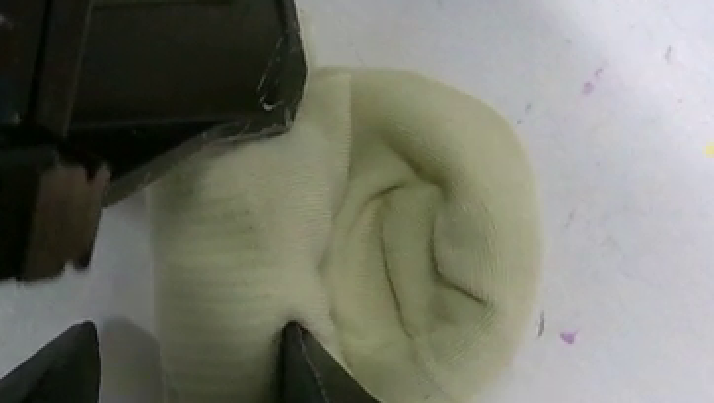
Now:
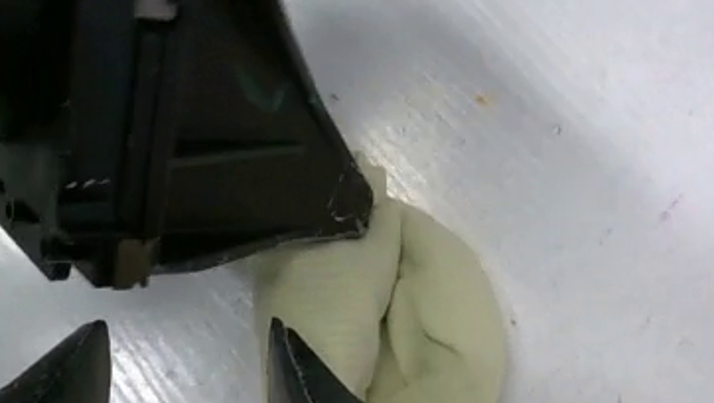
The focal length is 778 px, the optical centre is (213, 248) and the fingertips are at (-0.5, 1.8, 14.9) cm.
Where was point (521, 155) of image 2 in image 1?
[424, 6]
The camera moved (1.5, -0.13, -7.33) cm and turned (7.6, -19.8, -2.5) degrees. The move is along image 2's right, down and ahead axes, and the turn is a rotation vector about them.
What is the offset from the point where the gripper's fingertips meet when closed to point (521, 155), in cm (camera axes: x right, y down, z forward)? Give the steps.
Match in image 1: (424, 6)
Lens distortion: small
With the camera's turn undone = (424, 6) rotated by (-7.6, 19.8, 2.5) degrees = (754, 101)
Disparity in x = 754 - 521 = 233 px
Pixels from centre = 754 - 213 = 541 px
Depth = (focal length * move right - pixels from centre * move ahead) / disparity = (778 * 1.5 - 541 * (-7.33)) / 233 = (1167 - (-3965.53)) / 233 = 5132.53 / 233 = 22.0 cm
Right of the camera = (x - centre x) * depth / focal length = (521 - 213) * 22.0 / 778 = 8.7 cm
Down from the camera = (y - centre y) * depth / focal length = (155 - 248) * 22.0 / 778 = -2.6 cm
Offset = (right, down, depth) - fingertips = (8.7, -2.6, 22.0) - (-0.5, 1.8, 14.9) = (9.2, -4.4, 7.1) cm
Between the fingers? no
